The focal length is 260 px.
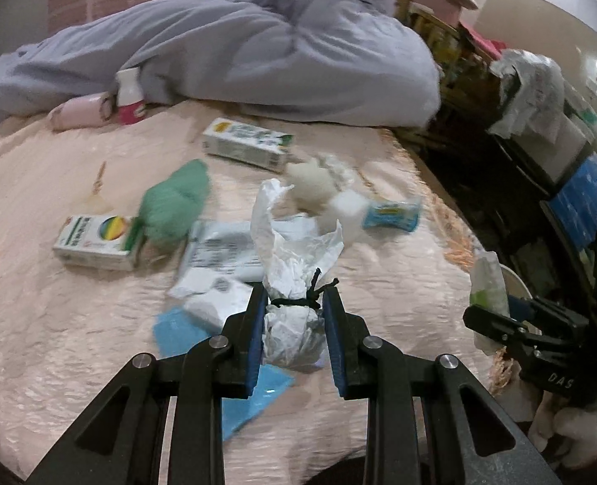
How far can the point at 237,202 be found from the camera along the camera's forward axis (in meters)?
0.299

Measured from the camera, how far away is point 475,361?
0.682 ft

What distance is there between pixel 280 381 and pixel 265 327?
0.066m

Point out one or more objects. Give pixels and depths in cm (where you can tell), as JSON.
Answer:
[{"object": "grey blanket", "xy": [257, 54], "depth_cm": 29.4}, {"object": "rainbow box", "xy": [97, 242], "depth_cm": 19.4}, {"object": "white tied plastic bag", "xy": [292, 291], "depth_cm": 12.5}, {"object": "green plush", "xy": [176, 203], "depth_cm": 21.9}, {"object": "pink bedspread", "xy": [49, 315]}]

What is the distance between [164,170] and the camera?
0.990ft

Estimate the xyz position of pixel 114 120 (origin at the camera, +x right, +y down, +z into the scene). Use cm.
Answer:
(-33.9, -22.1, 33.8)

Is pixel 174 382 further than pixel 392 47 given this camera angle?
No

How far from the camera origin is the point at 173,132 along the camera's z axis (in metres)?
0.334

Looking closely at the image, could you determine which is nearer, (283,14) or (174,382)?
(174,382)

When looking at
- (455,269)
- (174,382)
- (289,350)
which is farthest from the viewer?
(455,269)

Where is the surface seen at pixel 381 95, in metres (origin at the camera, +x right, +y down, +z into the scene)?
(0.126, -0.221, 0.327)

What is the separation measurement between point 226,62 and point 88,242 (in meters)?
0.312

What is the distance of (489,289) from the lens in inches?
5.60

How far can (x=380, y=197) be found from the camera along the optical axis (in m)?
0.333

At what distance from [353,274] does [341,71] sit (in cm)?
27.0

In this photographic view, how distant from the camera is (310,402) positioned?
0.166 metres

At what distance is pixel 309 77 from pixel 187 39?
0.199 m

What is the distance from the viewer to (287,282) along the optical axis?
0.127m
